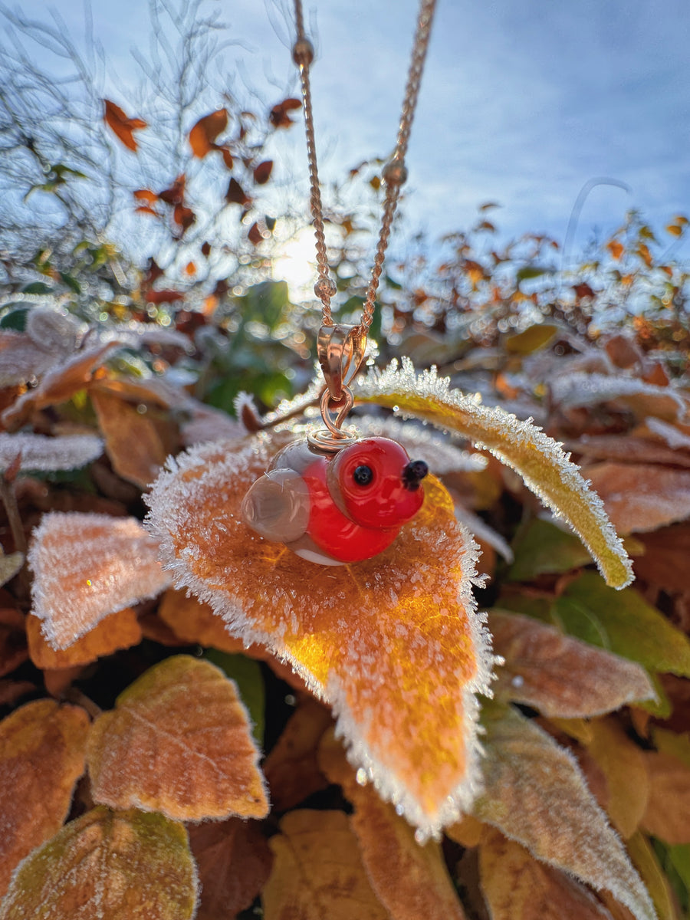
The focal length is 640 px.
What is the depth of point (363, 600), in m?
0.069
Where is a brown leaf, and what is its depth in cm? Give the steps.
Position in the image: (178, 745)
Endpoints: (95, 721), (258, 771)
Span in the image = √((258 - 95)² + (771 - 721)²) = 170 px
Actual span ≈ 2.4 cm
Distance = focal length · actual span / span in the image = 640 · 2.4 / 170 = 9.0 cm
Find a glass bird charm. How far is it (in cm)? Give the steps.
Position in the image: (336, 500)
Endpoints: (242, 516), (418, 484)
Span in the image = √((418 - 242)² + (516 - 484)²) = 179 px
Actual span ≈ 2.0 cm
Distance = focal length · actual span / span in the image = 640 · 2.0 / 179 = 7.2 cm
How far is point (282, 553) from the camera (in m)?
0.074
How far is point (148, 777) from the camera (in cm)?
8.5
